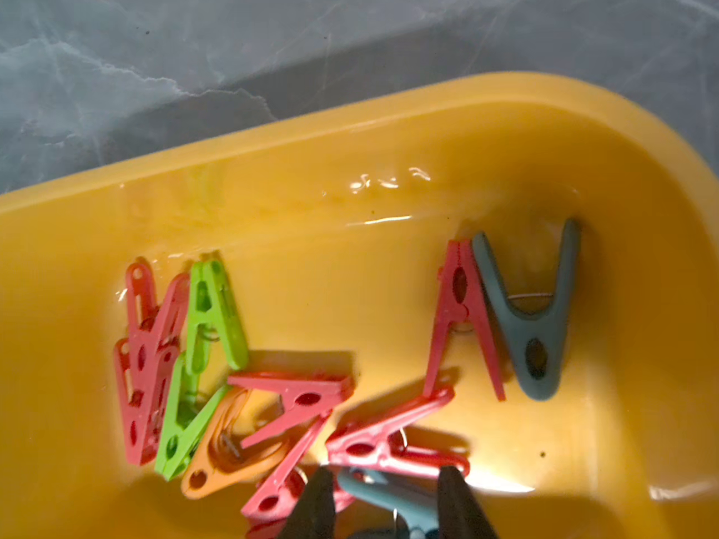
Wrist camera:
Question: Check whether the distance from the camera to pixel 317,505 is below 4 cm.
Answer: Nope.

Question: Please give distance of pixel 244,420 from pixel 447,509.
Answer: About 11.9 cm, straight-line.

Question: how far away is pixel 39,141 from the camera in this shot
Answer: About 21.6 cm from the camera.

